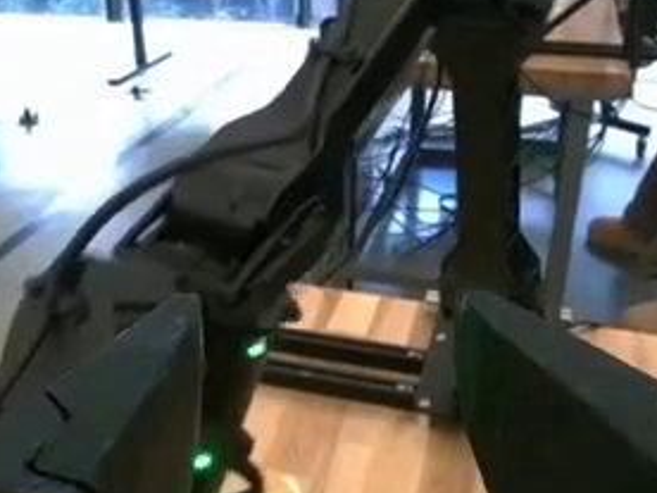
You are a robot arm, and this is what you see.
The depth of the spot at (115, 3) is 4.942 m.
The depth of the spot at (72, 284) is 0.306 m.
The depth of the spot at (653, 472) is 0.065 m.
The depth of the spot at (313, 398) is 0.757 m.
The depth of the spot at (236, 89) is 4.459 m.
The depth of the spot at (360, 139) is 0.401 m.
